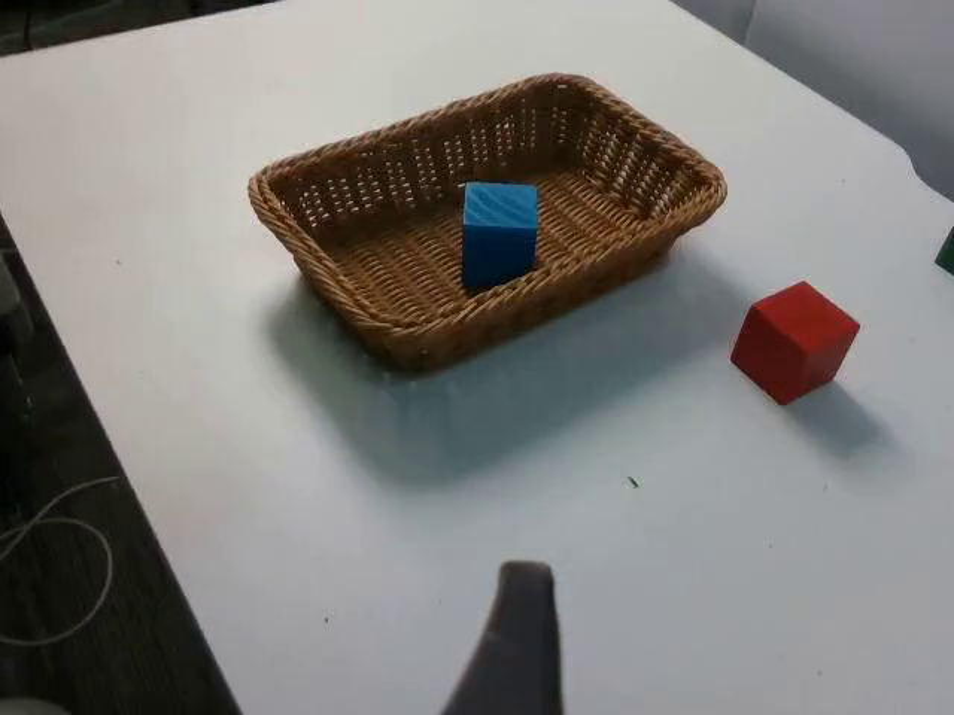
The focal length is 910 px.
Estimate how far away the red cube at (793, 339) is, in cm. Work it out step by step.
Real size ≈ 6.8 cm
Opposite edges: (759, 383), (827, 298)
Size in the image = √((827 − 759)² + (383 − 298)²) = 109 px
Distance from the camera = focal length × real size / size in the image = 910 × 6.8 / 109 = 56.8 cm
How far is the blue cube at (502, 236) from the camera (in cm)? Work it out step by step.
Real size ≈ 4.7 cm
Opposite edges: (464, 235), (536, 238)
Size in the image = √((536 − 464)² + (238 − 235)²) = 72 px
Distance from the camera = focal length × real size / size in the image = 910 × 4.7 / 72 = 59.4 cm
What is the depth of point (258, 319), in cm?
61.0
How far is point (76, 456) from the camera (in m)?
1.568
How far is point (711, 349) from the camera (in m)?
0.622
